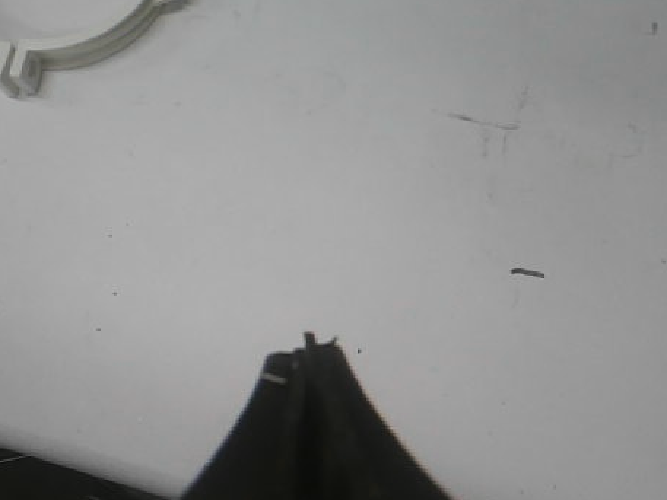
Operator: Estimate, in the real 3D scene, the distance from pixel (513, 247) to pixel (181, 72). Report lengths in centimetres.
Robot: 18.9 cm
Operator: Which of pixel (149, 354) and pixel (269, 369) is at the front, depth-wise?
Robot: Pixel (269, 369)
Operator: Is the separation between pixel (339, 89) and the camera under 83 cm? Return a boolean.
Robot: True
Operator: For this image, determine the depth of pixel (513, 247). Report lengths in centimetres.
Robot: 34.6 cm
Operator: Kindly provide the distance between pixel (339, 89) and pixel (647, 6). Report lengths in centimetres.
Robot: 16.6 cm
